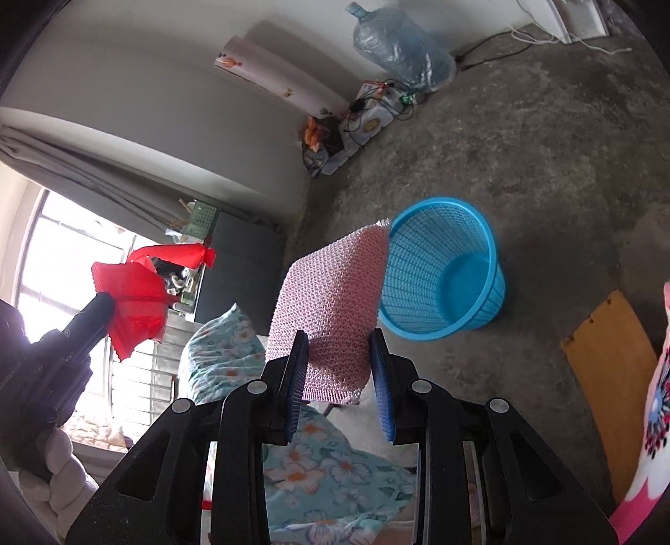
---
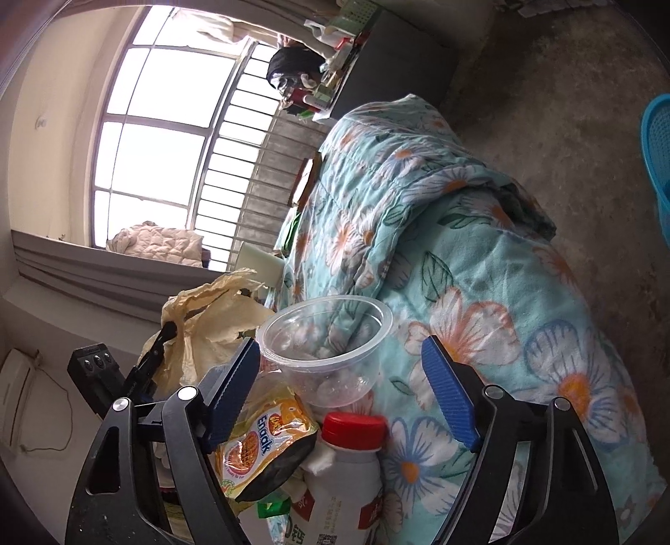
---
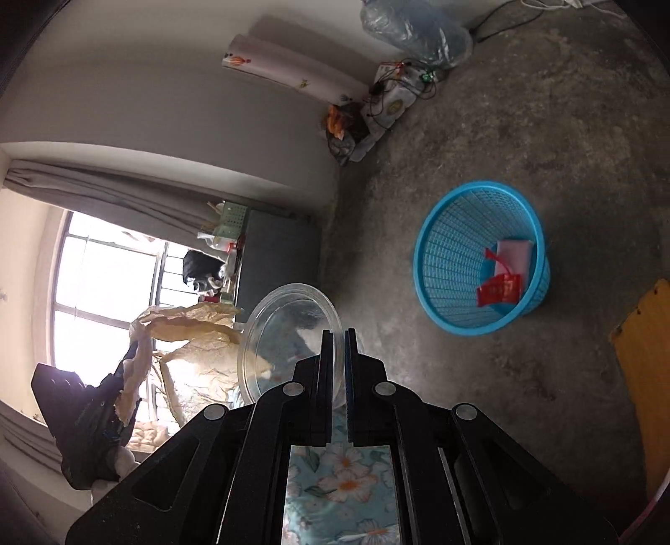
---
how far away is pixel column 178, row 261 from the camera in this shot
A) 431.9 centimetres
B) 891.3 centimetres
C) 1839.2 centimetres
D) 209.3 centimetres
D
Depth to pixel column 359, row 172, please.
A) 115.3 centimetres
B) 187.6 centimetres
A
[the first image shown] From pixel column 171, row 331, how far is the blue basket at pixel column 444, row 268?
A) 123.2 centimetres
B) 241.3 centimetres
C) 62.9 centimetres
B
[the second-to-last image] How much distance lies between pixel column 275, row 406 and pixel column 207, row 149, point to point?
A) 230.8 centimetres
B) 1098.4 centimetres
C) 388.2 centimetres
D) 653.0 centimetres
A
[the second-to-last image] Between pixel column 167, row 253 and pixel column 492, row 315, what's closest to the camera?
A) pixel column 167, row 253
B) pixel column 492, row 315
B
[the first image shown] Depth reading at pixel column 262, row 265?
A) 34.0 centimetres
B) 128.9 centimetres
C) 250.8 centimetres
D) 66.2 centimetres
B
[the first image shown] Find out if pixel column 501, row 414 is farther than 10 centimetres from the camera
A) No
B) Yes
A
